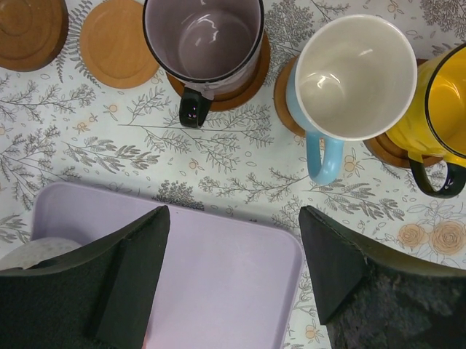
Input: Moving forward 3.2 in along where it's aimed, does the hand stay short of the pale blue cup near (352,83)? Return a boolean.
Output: True
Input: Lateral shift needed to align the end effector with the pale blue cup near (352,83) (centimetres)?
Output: 11.1 cm to the right.
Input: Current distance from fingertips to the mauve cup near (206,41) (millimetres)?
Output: 206 mm.
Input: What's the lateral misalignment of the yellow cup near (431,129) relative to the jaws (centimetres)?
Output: 14.4 cm to the right.
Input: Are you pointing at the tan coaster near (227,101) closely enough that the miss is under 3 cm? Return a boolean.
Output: False
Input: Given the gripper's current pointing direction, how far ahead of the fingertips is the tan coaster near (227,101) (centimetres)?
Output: 16.7 cm.
